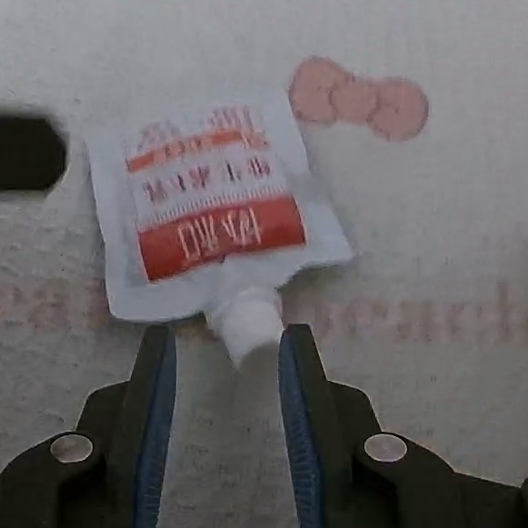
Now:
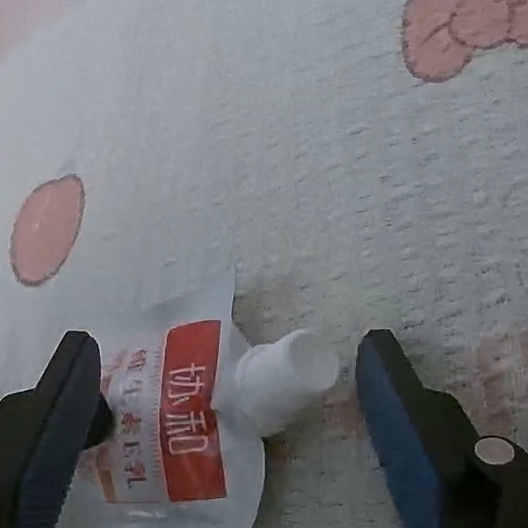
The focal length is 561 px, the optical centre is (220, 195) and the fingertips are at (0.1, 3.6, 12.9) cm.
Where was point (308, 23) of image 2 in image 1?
[218, 30]
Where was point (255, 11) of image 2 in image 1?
out of view
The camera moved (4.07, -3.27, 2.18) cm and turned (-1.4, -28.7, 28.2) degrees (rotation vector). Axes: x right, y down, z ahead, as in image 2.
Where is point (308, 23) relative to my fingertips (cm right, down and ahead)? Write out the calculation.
Match in image 1: (218, 30)
Lens distortion: small
With the camera's turn undone = (218, 30) rotated by (1.4, 28.7, -28.2) degrees = (416, -51)
Disparity in x = 416 - 308 = 108 px
Pixels from centre = 416 - 220 = 196 px
Depth = (focal length * move right - pixels from centre * move ahead) / disparity = (561 * 4.07 - 196 * 2.18) / 108 = (2283.27 - 427.28) / 108 = 1855.99 / 108 = 17.2 cm
Right of the camera ≈ 2.8 cm
Down from the camera ≈ -5.5 cm
Offset = (right, down, depth) - fingertips = (2.8, -5.5, 17.2) - (0.1, 3.6, 12.9) = (2.7, -9.1, 4.3) cm
If I closed now, would that point be between the fingertips? no
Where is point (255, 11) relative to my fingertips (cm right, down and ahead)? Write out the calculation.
Match in image 1: out of view, so can't triangulate
Estimated depth ≈ 18.6 cm
Right of the camera ≈ 1.2 cm
Down from the camera ≈ -6.4 cm
Offset = (right, down, depth) - fingertips = (1.2, -6.4, 18.6) - (0.1, 3.6, 12.9) = (1.1, -10.0, 5.7) cm
If I closed now, would that point be between the fingertips? no
